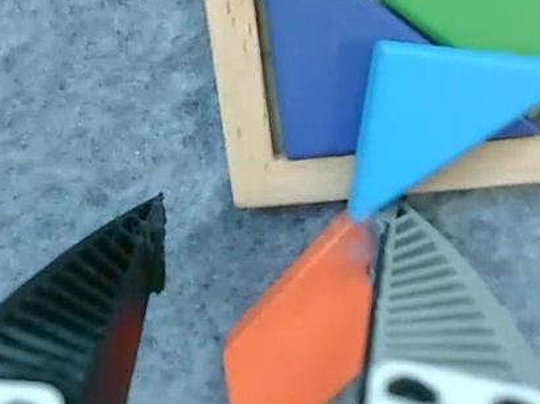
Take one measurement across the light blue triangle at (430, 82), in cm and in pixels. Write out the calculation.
True span ≈ 2.2 cm
Edges: (405, 43), (472, 148)
Span in the image = sqrt((472 - 405)^2 + (148 - 43)^2) = 125 px
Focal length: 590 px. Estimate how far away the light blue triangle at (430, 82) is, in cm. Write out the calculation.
Distance from the camera = focal length * true span / span in the image = 590 * 2.2 / 125 = 10.4 cm
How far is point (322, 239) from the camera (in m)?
0.128
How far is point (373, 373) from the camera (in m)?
0.078
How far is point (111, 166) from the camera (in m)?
0.136
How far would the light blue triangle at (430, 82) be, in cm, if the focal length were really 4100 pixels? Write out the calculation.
Distance from the camera = focal length * true span / span in the image = 4100 * 2.2 / 125 = 72.2 cm
